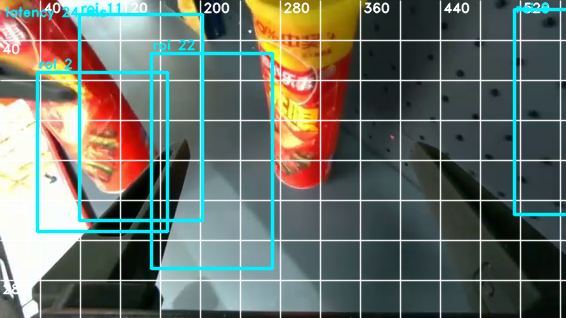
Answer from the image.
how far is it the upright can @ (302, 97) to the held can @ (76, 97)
162 mm.
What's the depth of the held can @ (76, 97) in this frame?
207 mm.
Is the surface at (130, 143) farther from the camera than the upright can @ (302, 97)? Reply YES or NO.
YES.
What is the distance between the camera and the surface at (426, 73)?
226 mm.
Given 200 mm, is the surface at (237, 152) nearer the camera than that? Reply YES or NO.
NO.
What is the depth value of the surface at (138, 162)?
268 mm.
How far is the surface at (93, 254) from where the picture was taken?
70 mm.
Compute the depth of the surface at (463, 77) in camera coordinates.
205 mm.
